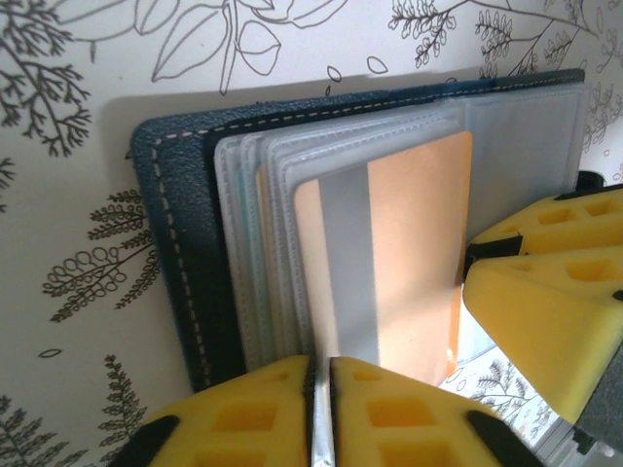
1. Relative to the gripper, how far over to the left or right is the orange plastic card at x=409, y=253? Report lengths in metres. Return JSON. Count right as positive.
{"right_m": 0.023}
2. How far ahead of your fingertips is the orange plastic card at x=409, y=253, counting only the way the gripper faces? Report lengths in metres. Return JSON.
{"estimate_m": 0.018}
